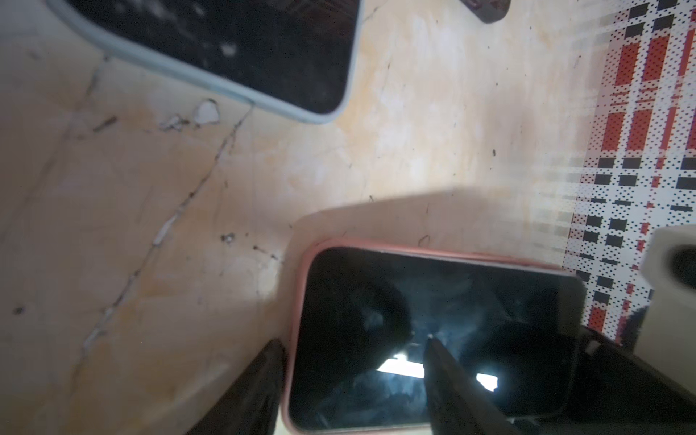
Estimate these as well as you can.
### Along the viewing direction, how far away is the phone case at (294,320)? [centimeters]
9.2 cm

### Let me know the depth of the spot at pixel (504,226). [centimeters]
23.7 cm

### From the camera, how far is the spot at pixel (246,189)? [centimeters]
8.1 cm

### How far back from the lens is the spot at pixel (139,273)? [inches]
2.6 in

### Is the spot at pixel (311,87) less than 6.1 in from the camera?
yep

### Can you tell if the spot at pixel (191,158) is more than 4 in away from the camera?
nope

